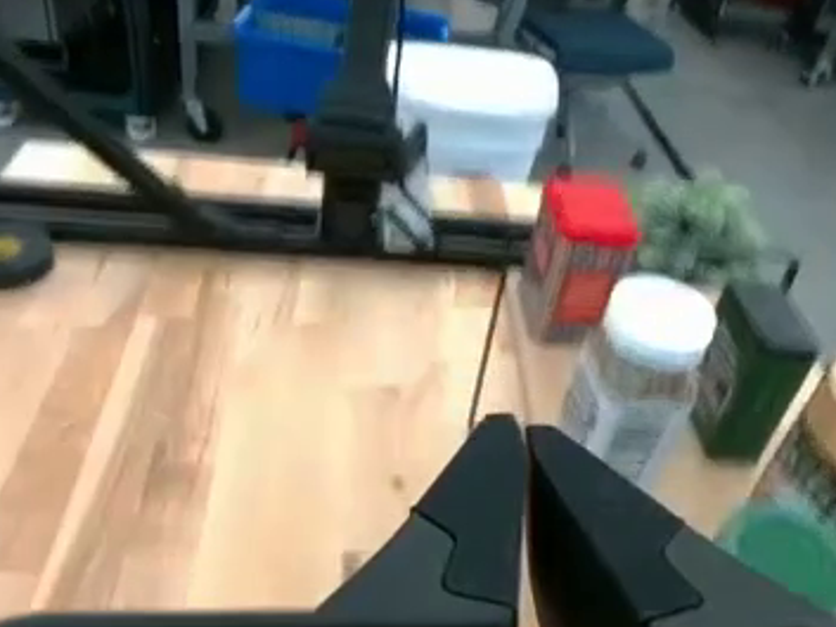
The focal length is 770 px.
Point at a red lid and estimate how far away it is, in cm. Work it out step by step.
Position in the image: (593, 214)
Opposite edges: (550, 211), (631, 211)
Apparent size = 631 - 550 = 81 px
Real size ≈ 4.7 cm
Depth = focal length · real size / apparent size = 770 · 4.7 / 81 = 44.7 cm
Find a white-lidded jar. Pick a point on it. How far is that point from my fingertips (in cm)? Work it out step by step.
Where the fingertips would meet: pixel (524, 453), depth ≈ 10.9 cm
White-lidded jar: pixel (628, 398), depth ≈ 32.0 cm
Ahead = object depth - fingertip depth = 32.0 - 10.9 = 21.1 cm
Right of the fingertips ≈ 6.4 cm
Down from the fingertips ≈ 1.3 cm
Distance = √(ahead² + right² + down²) = √(21.1² + 6.4² + 1.3²) = 22.1 cm
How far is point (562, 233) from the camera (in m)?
0.421
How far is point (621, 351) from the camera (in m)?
0.316
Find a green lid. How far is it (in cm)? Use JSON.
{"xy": [792, 550], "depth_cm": 23.1}
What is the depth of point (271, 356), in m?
0.633
